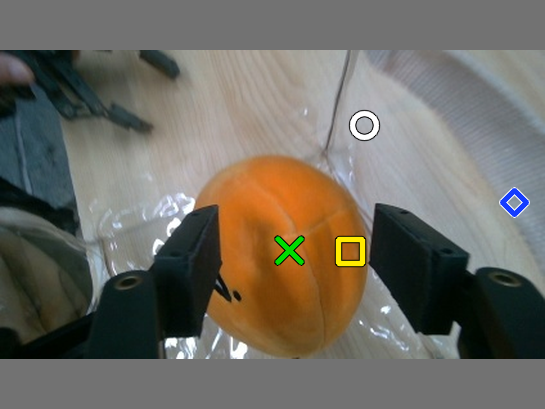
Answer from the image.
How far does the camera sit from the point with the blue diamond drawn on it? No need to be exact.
0.10m.
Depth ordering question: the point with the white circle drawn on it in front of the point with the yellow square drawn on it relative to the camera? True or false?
False.
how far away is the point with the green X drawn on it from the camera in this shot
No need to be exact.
0.12m.
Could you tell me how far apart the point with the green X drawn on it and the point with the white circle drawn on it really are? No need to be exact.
0.20m.
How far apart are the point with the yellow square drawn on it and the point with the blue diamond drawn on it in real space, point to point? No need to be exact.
0.07m.
